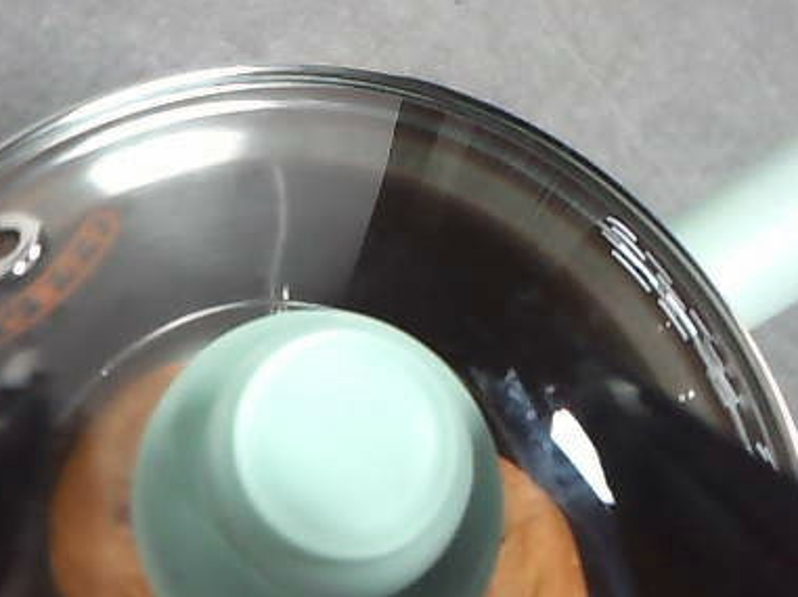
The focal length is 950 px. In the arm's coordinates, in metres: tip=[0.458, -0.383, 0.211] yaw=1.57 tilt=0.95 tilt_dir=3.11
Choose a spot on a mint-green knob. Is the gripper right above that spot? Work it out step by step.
Mint-green knob: pixel (338, 451)
Where the gripper would land: (327, 395)
Error right in the picture ~ 0.001 m
Error up in the picture ~ -0.011 m
Picture right, in the arm's axes = (cos(yaw), sin(yaw)) = (cos(1.57), sin(1.57)) = (0.001, 1.000)
Picture up, in the arm's axes = (-sin(yaw), cos(yaw)) = (-1.000, 0.001)
Move = error right * picture right + error up * picture up = 0.001 * (0.001, 1.000) + (-0.011) * (-1.000, 0.001) = (0.011, 0.001) m
New position = tip + move = (0.458, -0.383) + (0.011, 0.001) = (0.469, -0.382) m
Length of the move = sqrt(0.011**2 + 0.001**2) = 0.011 m
Lined up (within 0.02 m)? 0.011 < 0.02, so yes
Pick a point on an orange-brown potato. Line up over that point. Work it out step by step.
Orange-brown potato: pixel (533, 585)
Where the gripper would land: (327, 395)
Error right in the picture ~ 0.034 m
Error up in the picture ~ -0.015 m
Picture right, in the arm's axes = (cos(yaw), sin(yaw)) = (cos(1.57), sin(1.57)) = (0.001, 1.000)
Picture up, in the arm's axes = (-sin(yaw), cos(yaw)) = (-1.000, 0.001)
Move = error right * picture right + error up * picture up = 0.034 * (0.001, 1.000) + (-0.015) * (-1.000, 0.001) = (0.015, 0.034) m
New position = tip + move = (0.458, -0.383) + (0.015, 0.034) = (0.473, -0.349) m
Length of the move = sqrt(0.015**2 + 0.034**2) = 0.037 m
Lined up before the move (within 0.02 m)? 0.037 >= 0.02, so no
